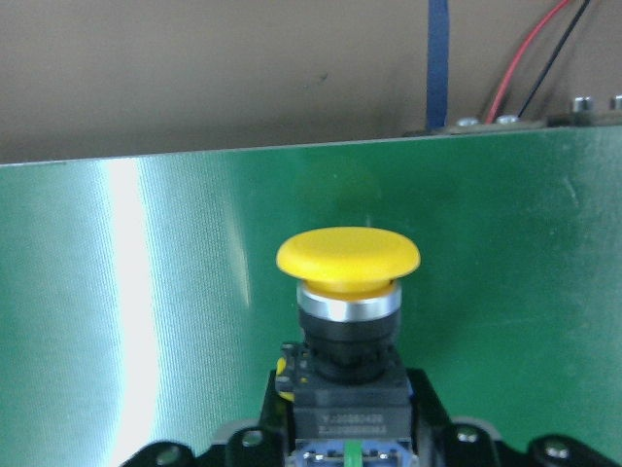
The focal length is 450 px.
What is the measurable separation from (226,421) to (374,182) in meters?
0.112

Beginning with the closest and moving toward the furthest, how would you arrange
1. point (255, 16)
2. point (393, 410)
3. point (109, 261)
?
point (393, 410) → point (109, 261) → point (255, 16)

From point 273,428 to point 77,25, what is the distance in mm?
209

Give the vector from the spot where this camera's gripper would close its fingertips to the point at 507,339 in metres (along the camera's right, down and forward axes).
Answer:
(0.063, -0.017, 0.014)

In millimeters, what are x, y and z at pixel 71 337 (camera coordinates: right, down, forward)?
(-94, 40, 176)

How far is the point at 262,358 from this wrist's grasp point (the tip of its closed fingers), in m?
0.037

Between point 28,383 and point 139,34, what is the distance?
0.164m

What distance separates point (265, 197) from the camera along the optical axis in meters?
0.163

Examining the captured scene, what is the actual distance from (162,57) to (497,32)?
162 millimetres

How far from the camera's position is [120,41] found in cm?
21.9

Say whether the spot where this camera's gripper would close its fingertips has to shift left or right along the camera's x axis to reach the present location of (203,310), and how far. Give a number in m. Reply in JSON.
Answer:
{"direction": "left", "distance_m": 0.054}

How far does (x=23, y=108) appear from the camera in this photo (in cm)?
22.6

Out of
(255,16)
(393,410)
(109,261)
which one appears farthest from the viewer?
(255,16)

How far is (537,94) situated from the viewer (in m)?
0.221

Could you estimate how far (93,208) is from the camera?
164mm

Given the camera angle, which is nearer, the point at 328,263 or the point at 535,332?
the point at 328,263

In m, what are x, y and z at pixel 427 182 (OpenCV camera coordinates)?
(0.041, -0.018, 0.161)

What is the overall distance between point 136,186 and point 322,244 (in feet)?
0.236

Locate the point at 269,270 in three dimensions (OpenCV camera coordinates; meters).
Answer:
(-0.016, 0.014, 0.170)

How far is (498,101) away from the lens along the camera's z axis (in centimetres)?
22.1

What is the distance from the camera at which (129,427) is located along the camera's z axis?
183 millimetres

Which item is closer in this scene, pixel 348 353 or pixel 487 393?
pixel 348 353

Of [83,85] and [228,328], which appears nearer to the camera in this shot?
[228,328]

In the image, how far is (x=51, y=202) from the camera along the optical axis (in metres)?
0.164

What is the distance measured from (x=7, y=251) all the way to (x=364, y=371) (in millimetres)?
139

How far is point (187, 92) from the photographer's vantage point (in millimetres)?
224

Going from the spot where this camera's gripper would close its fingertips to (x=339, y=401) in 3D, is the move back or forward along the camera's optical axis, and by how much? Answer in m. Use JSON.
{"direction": "back", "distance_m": 0.030}
